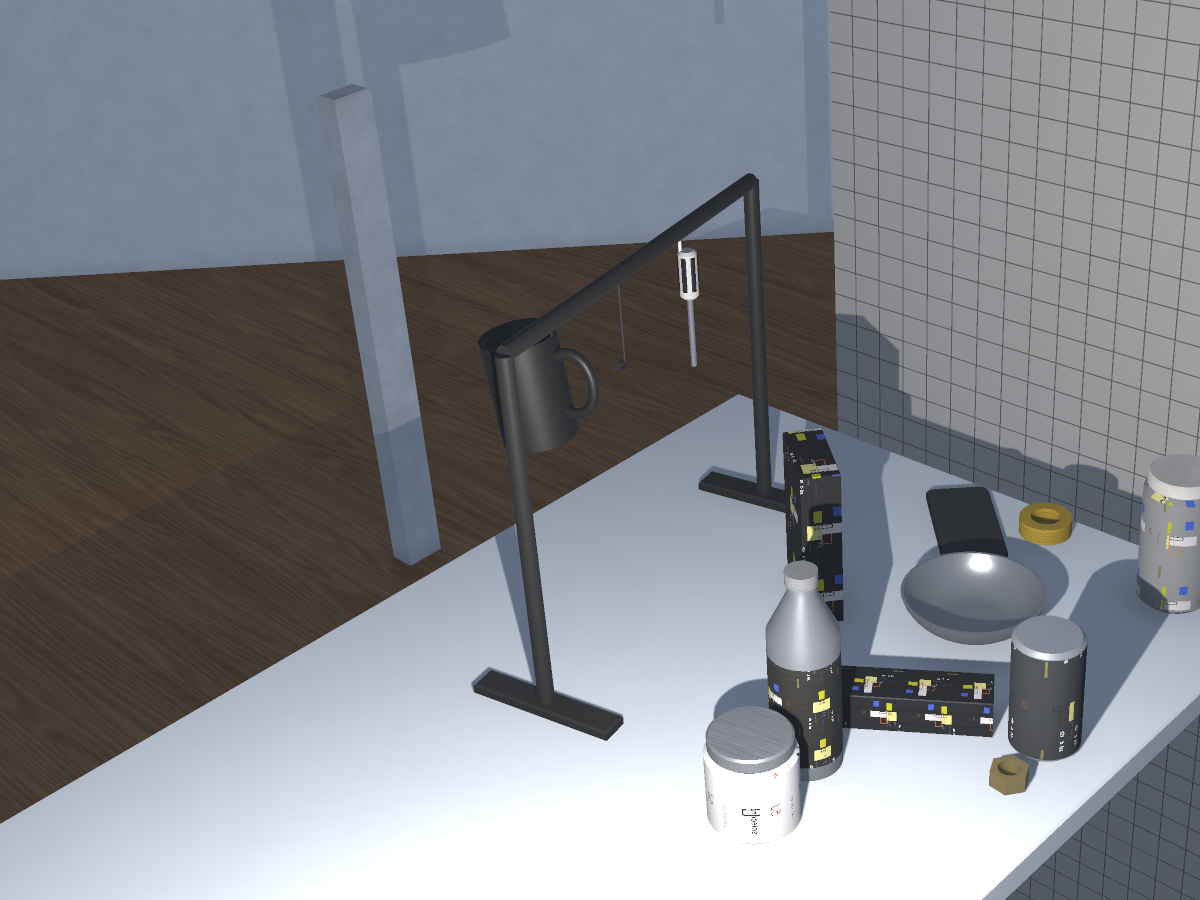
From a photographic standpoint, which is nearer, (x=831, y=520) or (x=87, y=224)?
(x=831, y=520)

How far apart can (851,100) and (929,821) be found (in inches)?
39.62

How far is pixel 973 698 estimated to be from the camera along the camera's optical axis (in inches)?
65.54

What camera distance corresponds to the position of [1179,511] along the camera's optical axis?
175.0 cm

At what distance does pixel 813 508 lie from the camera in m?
1.78

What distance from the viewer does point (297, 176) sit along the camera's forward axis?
4831 millimetres

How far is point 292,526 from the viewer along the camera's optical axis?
3.75 meters

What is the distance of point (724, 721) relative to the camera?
5.177 feet

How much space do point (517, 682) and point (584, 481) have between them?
2.03 meters

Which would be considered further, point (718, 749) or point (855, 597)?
point (855, 597)

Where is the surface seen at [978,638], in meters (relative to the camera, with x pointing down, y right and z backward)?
(0.184, 0.370, -1.756)

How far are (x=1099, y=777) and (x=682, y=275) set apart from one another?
0.62 m

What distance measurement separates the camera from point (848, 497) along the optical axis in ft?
6.75

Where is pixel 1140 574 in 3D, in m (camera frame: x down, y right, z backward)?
(0.126, 0.548, -1.822)

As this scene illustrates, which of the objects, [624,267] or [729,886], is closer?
[729,886]

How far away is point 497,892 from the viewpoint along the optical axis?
5.095ft

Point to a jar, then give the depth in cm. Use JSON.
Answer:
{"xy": [752, 775], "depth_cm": 153.7}

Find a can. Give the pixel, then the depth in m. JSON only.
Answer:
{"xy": [1047, 688], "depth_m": 1.594}

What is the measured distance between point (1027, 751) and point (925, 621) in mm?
186
